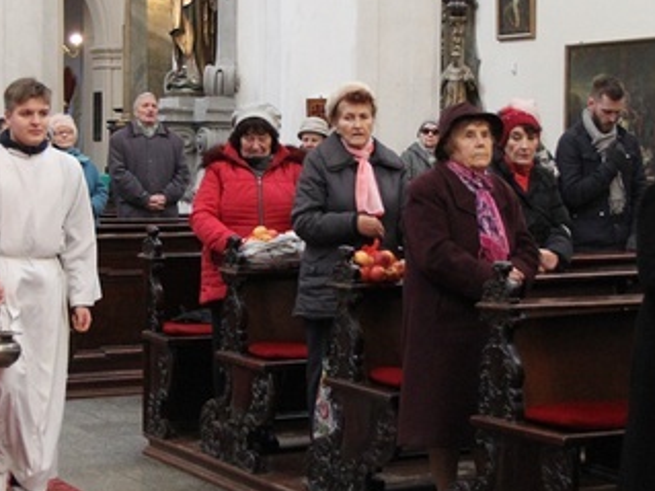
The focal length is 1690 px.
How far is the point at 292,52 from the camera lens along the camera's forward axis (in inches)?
366

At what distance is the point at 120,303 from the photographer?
10040mm

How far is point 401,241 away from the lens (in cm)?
686

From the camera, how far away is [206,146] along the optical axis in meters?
10.3

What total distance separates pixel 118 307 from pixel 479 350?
454 cm

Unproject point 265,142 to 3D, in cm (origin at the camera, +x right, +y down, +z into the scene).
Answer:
(-28, -46, 756)

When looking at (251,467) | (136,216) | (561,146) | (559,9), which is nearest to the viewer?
(251,467)

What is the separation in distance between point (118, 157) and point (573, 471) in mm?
5877

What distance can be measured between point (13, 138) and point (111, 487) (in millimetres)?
1568

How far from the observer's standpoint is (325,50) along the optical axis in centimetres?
919

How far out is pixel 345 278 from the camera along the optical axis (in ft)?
21.1

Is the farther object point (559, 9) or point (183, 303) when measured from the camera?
point (559, 9)

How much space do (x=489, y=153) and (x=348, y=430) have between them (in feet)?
4.04

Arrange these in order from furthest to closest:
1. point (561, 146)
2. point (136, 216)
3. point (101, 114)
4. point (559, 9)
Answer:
point (101, 114), point (559, 9), point (136, 216), point (561, 146)

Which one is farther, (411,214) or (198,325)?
(198,325)

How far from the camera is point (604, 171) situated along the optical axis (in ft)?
28.8

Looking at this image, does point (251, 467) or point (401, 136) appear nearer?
point (251, 467)

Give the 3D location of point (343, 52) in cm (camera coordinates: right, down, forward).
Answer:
(9, -104, 913)

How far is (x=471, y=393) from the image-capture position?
5878 mm

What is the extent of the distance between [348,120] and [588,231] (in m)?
2.68

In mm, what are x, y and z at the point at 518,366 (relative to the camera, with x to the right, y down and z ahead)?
(611, 387, 5459)

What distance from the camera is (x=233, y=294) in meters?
7.37

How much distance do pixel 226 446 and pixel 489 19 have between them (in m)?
12.2
